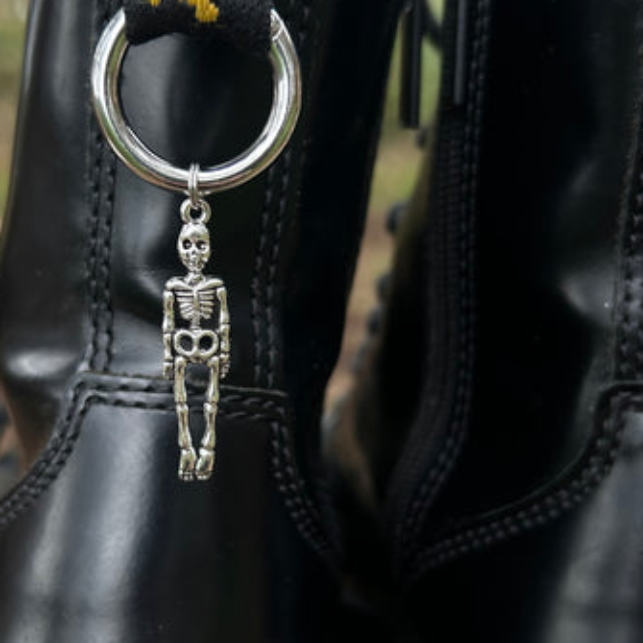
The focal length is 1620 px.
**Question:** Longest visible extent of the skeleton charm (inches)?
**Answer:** 1.8 inches

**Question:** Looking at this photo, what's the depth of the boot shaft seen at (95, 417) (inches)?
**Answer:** 10.0 inches

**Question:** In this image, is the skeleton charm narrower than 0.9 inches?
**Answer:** Yes

